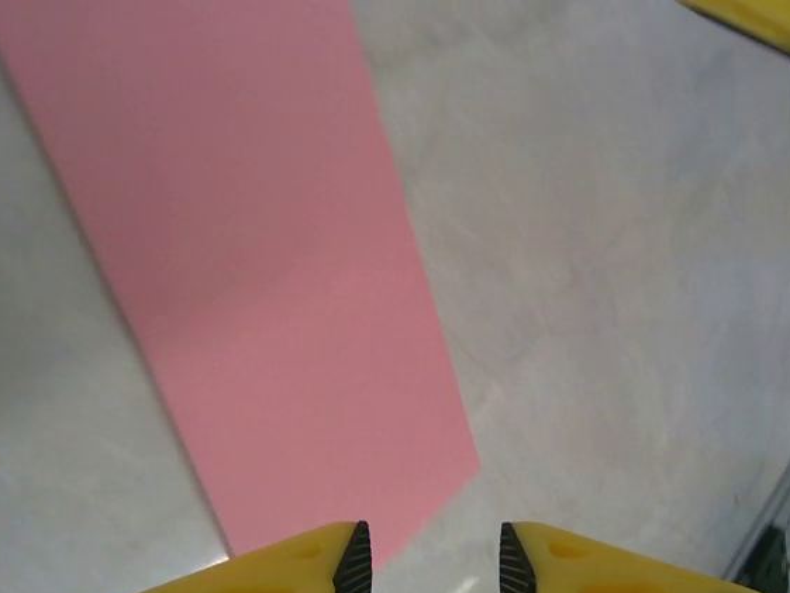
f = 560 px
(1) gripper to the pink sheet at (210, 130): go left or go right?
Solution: Left
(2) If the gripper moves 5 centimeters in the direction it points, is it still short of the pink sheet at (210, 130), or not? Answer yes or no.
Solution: Yes
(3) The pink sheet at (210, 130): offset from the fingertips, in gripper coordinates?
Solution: Left 5.7 centimeters, up 5.9 centimeters and forward 8.2 centimeters
